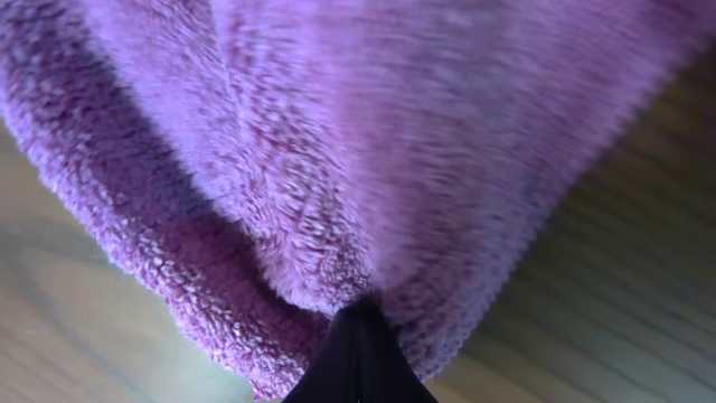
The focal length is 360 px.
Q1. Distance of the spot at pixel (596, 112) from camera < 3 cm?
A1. no

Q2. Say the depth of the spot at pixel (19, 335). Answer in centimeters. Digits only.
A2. 13.5

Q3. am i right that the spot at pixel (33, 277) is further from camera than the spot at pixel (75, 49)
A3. yes

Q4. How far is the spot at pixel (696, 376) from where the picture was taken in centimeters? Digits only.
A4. 8.2

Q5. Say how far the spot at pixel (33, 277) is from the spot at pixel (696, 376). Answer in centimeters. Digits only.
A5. 19.1

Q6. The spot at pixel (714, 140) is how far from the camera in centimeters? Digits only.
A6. 6.6

